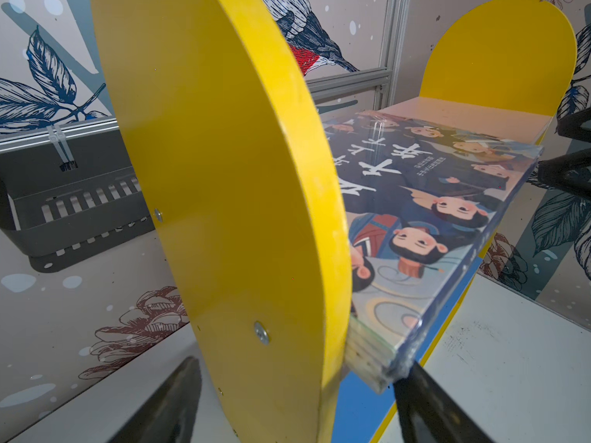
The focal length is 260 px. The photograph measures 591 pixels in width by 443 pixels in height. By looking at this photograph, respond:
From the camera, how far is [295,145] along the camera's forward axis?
0.200 ft

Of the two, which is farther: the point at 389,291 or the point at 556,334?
the point at 556,334

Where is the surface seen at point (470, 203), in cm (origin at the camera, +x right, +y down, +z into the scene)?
(9.5, -0.9, 14.1)

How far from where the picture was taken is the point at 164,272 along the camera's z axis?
1.738ft

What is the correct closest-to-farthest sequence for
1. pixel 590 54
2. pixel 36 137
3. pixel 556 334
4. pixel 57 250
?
1. pixel 57 250
2. pixel 36 137
3. pixel 590 54
4. pixel 556 334

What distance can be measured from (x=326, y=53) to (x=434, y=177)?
531 millimetres

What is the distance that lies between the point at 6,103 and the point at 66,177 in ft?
0.32

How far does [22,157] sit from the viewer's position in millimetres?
289

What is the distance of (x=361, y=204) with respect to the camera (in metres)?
0.14

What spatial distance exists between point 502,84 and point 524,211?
1.133 feet

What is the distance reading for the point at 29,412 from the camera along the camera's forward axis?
0.45 metres

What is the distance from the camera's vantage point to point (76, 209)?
0.32m

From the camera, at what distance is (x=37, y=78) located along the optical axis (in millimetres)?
314

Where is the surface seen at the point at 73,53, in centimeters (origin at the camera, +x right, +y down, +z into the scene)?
(-28.1, -20.0, 32.6)

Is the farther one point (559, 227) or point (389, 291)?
point (559, 227)

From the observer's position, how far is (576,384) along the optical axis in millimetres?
476

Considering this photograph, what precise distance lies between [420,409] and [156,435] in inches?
2.83

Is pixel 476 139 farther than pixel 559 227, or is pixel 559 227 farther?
pixel 559 227

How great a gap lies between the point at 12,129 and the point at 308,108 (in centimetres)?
44.0

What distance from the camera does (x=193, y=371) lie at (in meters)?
0.09

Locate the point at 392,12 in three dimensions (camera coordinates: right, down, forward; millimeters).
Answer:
(242, -484, 638)

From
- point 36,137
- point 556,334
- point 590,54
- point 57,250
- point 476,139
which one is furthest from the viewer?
point 556,334
